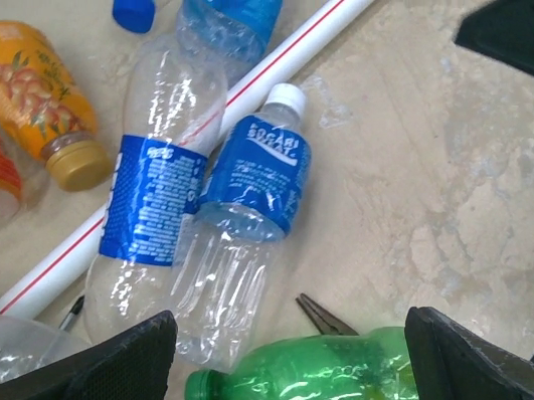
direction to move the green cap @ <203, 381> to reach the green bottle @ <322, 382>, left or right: right
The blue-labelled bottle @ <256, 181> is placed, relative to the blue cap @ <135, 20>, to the right in this shot.
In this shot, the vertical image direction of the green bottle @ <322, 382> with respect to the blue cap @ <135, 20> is down.
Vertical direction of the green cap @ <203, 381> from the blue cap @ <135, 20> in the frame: down
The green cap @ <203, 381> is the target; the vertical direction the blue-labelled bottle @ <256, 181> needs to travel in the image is down.
